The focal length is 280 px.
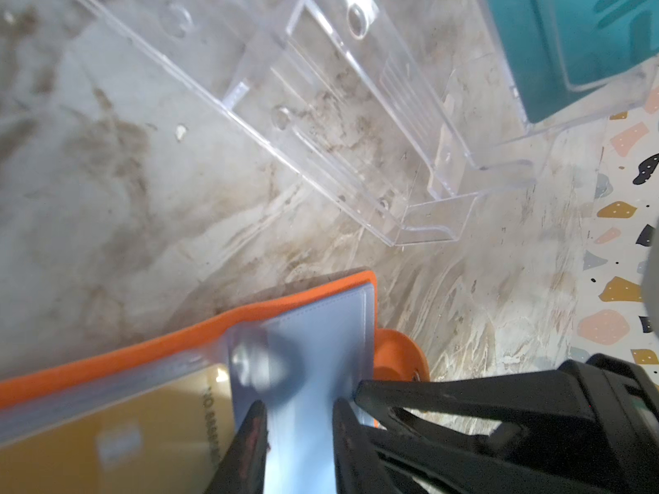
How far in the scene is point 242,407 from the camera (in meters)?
0.089

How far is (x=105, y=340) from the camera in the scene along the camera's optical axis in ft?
0.222

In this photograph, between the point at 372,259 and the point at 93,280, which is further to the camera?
the point at 372,259

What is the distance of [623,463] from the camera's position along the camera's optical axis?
0.089 meters

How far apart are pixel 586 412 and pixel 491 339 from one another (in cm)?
16.5

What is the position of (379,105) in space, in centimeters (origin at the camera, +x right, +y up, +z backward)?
(2.1, 5.9, -13.1)

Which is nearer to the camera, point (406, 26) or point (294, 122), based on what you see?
point (294, 122)

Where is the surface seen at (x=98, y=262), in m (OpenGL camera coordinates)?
(-0.060, -0.004, -0.066)

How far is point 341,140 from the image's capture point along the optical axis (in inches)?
4.61

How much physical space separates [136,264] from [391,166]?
115mm

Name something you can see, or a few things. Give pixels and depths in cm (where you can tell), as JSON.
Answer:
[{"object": "clear acrylic tiered stand", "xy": [337, 126]}, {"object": "gold credit card", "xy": [79, 445], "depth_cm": 5.4}]

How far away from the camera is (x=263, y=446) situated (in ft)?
0.263

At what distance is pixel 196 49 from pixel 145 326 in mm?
75

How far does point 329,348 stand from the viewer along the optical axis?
4.59 inches

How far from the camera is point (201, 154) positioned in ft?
0.265

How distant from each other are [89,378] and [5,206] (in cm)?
4.1

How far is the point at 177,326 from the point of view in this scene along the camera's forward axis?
80 millimetres
